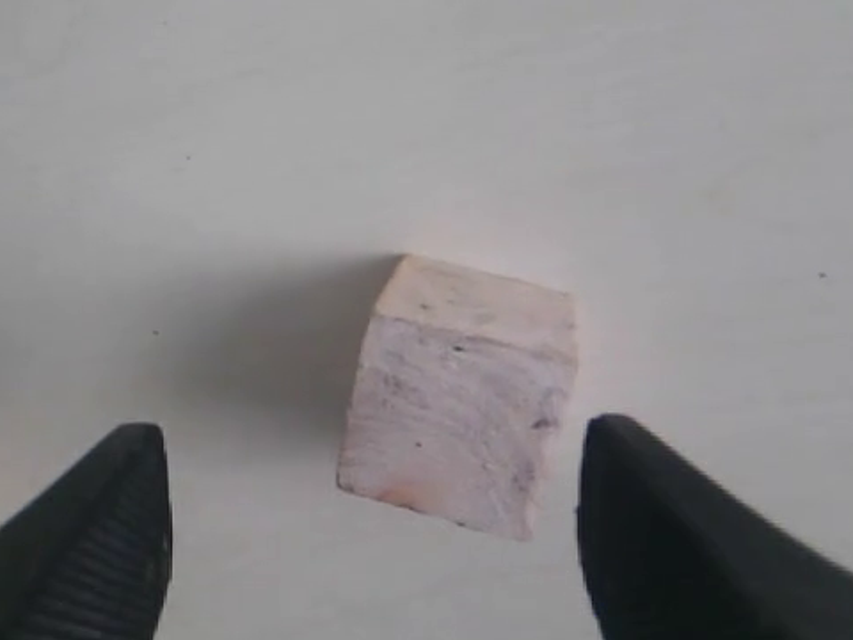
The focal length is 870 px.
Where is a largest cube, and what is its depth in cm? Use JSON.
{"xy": [466, 365], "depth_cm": 15.9}
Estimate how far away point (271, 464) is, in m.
0.23
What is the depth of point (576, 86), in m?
0.18
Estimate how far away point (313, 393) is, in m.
0.22
